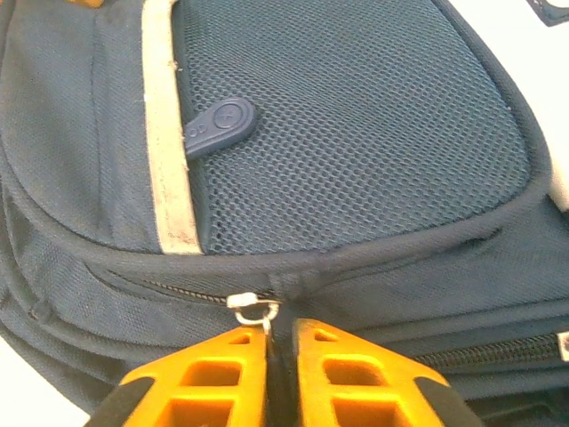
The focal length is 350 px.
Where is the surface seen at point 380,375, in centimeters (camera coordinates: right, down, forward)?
(1.9, 3.3, 6.9)

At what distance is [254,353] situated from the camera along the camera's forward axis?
0.073 meters

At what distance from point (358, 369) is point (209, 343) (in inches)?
1.30

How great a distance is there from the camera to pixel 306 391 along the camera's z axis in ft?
0.200

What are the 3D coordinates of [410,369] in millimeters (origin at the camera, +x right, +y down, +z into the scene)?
(24, 30, 67)

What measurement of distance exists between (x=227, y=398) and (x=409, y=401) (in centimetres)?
3.1

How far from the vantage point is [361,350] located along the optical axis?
74 mm

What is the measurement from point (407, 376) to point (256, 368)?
0.029 meters

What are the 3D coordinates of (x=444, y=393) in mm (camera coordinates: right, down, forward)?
(27, 31, 59)

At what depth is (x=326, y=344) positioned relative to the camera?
0.252 feet

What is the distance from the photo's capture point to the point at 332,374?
7.2 cm

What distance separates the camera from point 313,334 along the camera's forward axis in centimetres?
8.3

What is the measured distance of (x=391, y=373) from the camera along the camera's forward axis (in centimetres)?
6.6

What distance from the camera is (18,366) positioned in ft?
0.547

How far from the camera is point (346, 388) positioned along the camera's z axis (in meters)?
0.061
